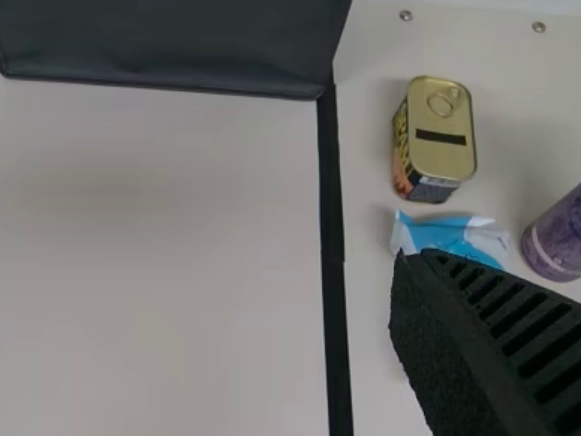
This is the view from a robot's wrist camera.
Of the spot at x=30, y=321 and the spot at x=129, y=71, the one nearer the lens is the spot at x=30, y=321.
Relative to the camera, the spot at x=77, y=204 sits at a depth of 46.2 cm.
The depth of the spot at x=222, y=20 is 46.1 cm.
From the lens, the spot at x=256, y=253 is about 46.9 cm away.
